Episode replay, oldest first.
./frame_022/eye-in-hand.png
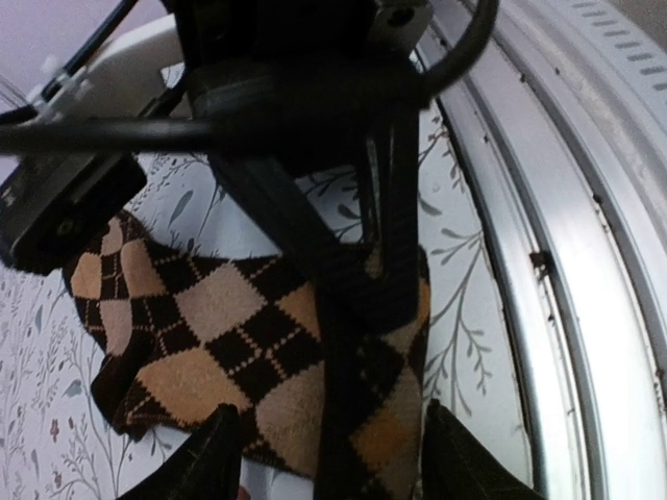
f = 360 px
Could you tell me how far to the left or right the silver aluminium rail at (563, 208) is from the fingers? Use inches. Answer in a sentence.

It's 3 inches right.

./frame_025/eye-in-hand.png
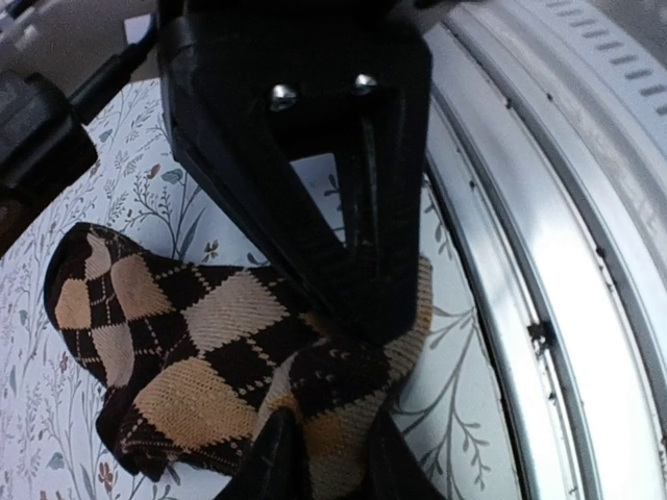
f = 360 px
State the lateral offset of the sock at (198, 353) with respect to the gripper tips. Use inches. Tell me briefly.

Close to 2 inches left.

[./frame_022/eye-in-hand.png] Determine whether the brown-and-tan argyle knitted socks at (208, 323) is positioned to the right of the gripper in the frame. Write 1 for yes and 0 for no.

0

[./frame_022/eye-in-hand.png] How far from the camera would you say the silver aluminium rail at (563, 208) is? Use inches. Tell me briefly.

Depth: 4 inches.

